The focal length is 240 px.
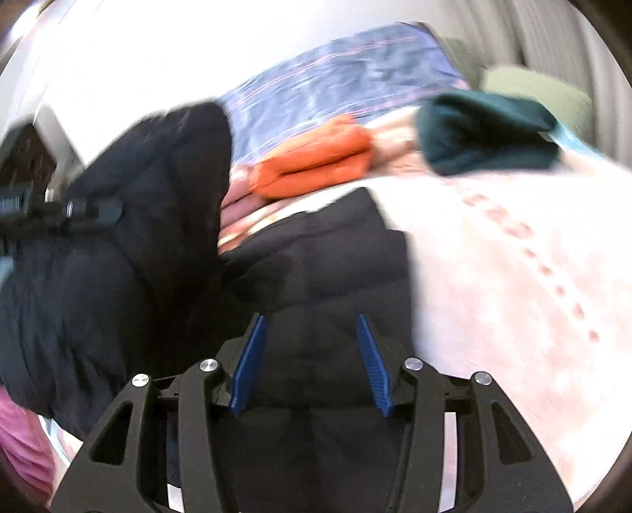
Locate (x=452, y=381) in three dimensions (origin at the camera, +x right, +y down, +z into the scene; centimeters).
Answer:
(5.3, 4.7, 7.0)

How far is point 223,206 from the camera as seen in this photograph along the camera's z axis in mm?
465

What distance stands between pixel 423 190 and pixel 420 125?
10.2 cm

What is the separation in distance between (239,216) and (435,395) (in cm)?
46.6

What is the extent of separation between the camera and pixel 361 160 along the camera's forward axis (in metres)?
0.368

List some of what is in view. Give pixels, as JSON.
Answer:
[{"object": "black jacket", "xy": [316, 261]}]

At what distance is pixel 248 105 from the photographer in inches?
35.97

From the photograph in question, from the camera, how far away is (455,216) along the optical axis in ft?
0.679

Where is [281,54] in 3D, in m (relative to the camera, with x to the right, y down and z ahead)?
(-0.142, -0.956, 0.848)

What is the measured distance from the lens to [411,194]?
0.266 meters

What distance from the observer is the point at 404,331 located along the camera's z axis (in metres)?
0.140

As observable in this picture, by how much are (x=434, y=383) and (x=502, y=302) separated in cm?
11.5

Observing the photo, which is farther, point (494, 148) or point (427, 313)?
point (494, 148)

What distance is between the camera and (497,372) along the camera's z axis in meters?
0.105

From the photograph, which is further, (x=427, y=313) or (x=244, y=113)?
(x=244, y=113)

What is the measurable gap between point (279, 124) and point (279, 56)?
1.310ft

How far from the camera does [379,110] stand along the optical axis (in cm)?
78.8

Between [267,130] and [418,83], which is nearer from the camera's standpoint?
[418,83]
